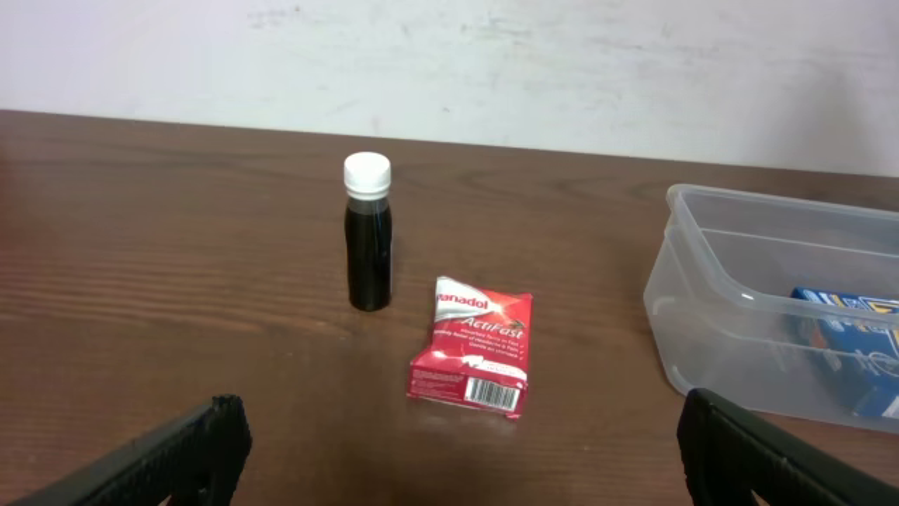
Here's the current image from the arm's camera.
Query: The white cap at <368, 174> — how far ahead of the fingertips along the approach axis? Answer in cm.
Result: Around 21 cm forward.
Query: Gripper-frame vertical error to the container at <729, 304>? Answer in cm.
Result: It's 6 cm down.
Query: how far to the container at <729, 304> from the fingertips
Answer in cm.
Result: I estimate 21 cm.
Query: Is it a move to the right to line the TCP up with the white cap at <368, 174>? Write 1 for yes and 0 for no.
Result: 0
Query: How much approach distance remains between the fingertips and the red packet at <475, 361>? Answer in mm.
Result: 142 mm or so.
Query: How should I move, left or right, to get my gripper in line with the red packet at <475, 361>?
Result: right
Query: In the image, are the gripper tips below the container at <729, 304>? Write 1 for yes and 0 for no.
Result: 1.
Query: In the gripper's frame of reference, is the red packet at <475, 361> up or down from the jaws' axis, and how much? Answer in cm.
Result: You'd move 10 cm down.
